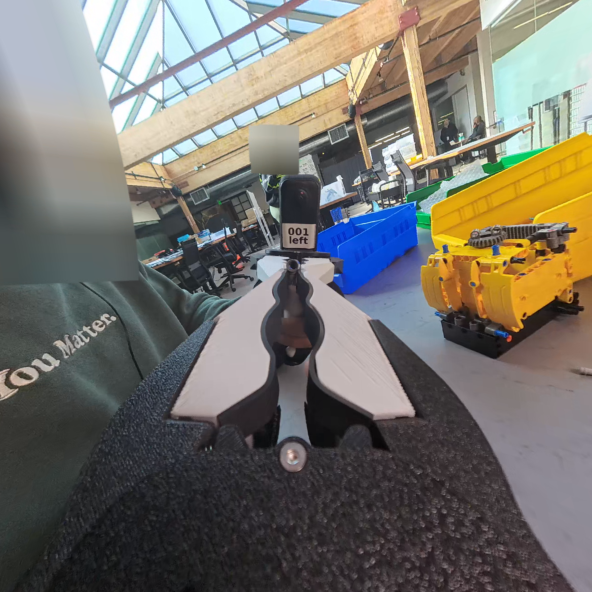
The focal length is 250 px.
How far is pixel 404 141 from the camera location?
468.8cm

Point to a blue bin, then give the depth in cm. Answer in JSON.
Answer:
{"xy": [368, 243], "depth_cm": 49.7}

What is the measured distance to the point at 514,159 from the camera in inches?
26.66

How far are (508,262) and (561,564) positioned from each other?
7.08 inches

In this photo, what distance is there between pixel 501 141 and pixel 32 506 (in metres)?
3.870

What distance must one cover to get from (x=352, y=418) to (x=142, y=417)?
0.176 ft

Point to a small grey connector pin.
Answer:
(292, 265)

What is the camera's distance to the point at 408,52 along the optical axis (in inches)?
160.14

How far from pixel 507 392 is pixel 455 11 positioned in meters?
7.133

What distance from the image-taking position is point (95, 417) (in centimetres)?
18.4

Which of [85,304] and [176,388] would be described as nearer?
[176,388]

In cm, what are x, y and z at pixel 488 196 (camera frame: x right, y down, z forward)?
(33.0, -17.1, 42.6)

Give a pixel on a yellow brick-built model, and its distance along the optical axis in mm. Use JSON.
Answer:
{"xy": [499, 281], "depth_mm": 202}

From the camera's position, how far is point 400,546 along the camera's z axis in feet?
0.133

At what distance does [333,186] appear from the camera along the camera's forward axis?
2900mm

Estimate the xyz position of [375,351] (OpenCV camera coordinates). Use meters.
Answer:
(0.026, 0.018, 0.082)

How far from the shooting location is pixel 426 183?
10.764 ft

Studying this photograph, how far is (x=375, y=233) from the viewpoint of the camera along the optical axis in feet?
1.655

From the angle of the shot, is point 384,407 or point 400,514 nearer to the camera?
point 400,514

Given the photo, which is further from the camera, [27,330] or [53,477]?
[27,330]
